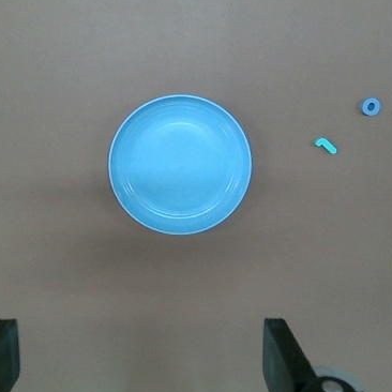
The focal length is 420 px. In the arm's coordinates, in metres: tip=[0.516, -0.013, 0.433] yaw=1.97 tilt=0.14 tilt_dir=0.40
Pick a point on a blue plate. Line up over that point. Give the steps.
Blue plate: pixel (179, 164)
Where the gripper would land: (160, 144)
Gap right in the image ≈ 0.026 m
Gap up in the image ≈ -0.029 m
Image right, in the arm's axes = (cos(yaw), sin(yaw)) = (cos(1.97), sin(1.97)) = (-0.389, 0.921)
Image up, in the arm's axes = (-sin(yaw), cos(yaw)) = (-0.921, -0.389)
Move = gap right * image right + gap up * image up = 0.026 * (-0.389, 0.921) + (-0.029) * (-0.921, -0.389) = (0.017, 0.035) m
Target = tip + move = (0.516, -0.013) + (0.017, 0.035) = (0.533, 0.022) m
Length of the move = sqrt(0.017^2 + 0.035^2) = 0.039 m
Lined up before moving (within 0.02 m)? 0.039 >= 0.02, so no
